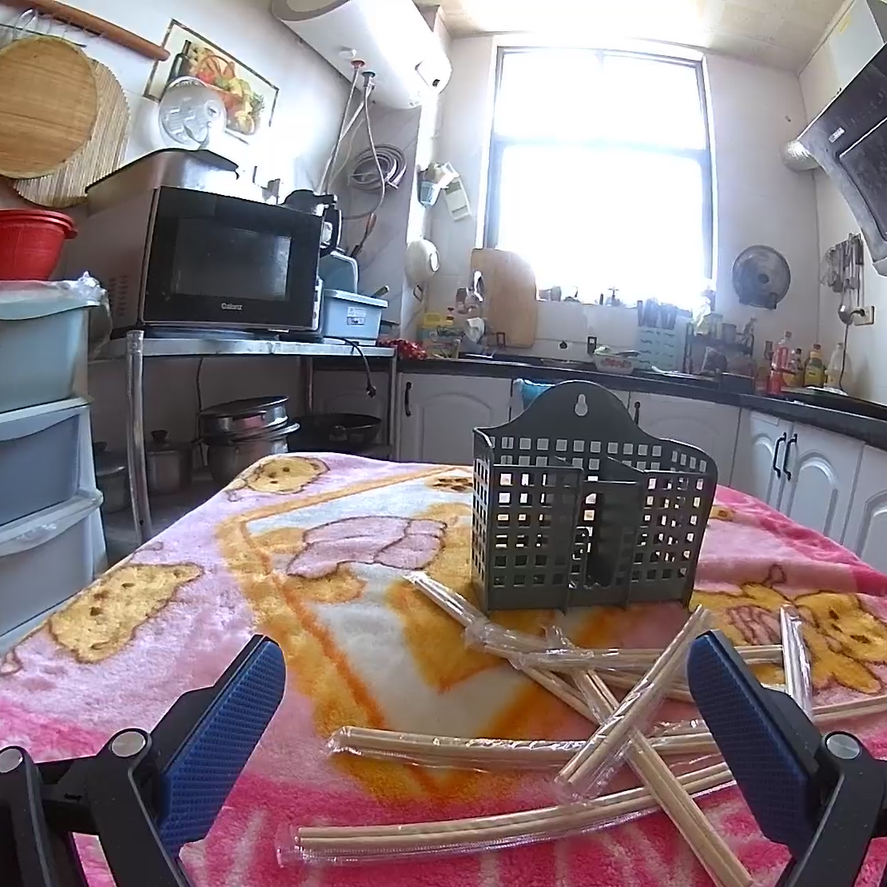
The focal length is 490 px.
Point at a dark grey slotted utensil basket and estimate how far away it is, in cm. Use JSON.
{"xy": [592, 510], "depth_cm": 34.4}
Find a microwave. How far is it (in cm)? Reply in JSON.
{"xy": [180, 257], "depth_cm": 66.5}
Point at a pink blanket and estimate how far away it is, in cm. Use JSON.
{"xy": [260, 550], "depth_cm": 41.6}
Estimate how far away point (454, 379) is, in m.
1.713
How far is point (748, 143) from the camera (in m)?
1.652
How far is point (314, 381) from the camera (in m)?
1.834
